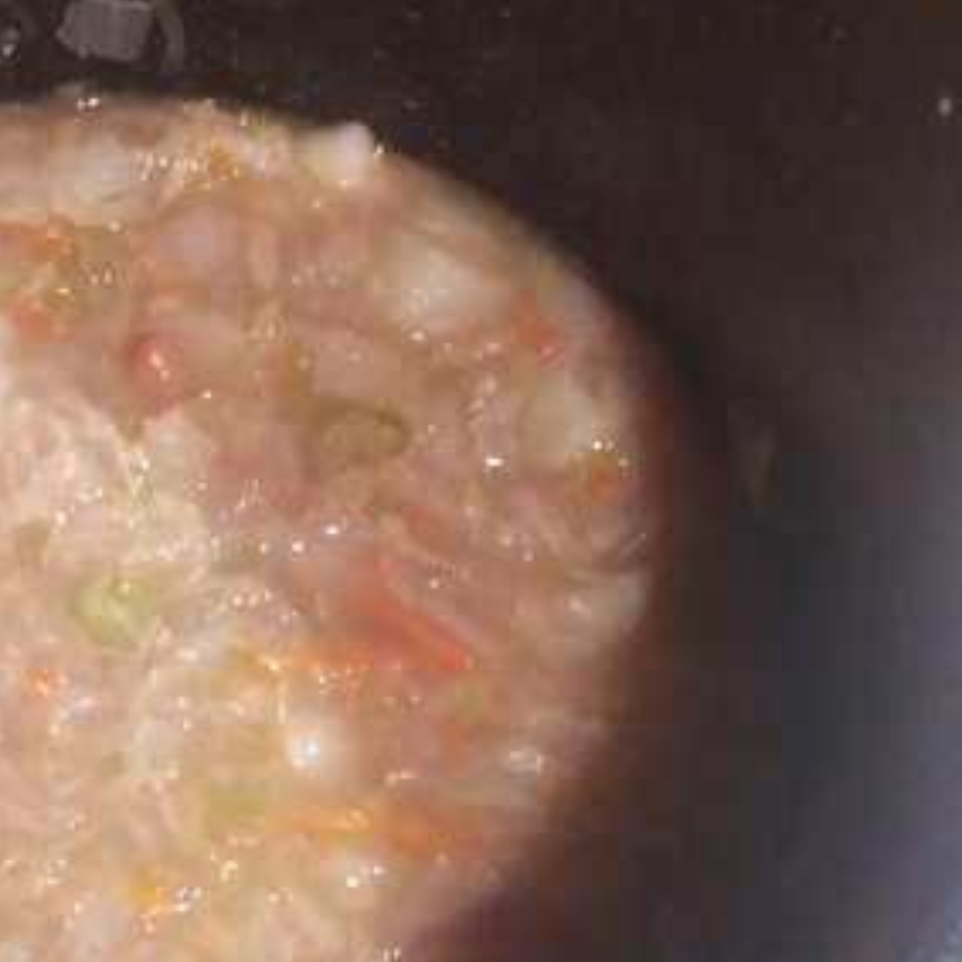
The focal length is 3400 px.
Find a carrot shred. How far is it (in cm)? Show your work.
Position in the image: (368, 827)
Edge pixels: (260, 817), (474, 844)
Size in pixels = sqrt((474 - 260)**2 + (844 - 817)**2) = 216 px
Real size ~ 3.5 cm
Depth = focal length * real size / size in pixels = 3400 * 3.5 / 216 = 55.1 cm
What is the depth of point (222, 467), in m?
0.591
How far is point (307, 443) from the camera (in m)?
0.593
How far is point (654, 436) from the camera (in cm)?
59.6
